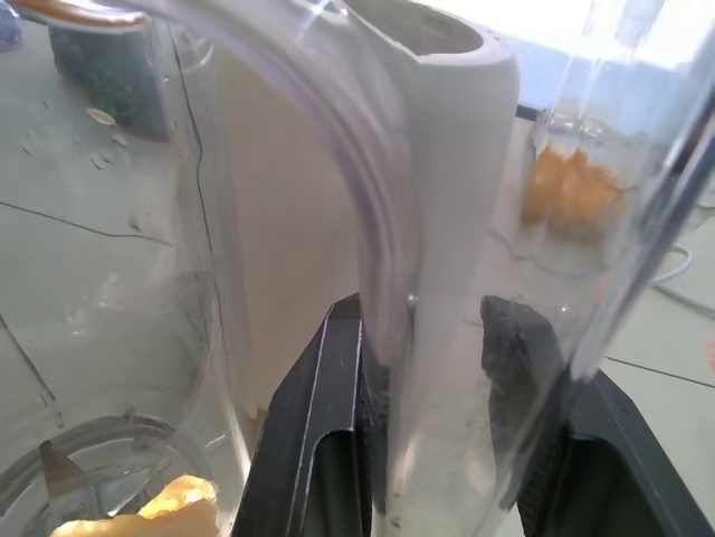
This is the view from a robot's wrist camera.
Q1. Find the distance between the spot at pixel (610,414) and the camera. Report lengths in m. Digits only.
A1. 0.062

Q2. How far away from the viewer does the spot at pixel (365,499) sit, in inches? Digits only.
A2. 2.7

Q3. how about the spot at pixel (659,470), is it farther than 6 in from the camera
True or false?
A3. False

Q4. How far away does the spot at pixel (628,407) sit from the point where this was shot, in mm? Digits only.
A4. 69

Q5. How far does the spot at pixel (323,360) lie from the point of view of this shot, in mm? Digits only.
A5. 64

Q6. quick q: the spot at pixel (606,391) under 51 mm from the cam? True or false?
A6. False

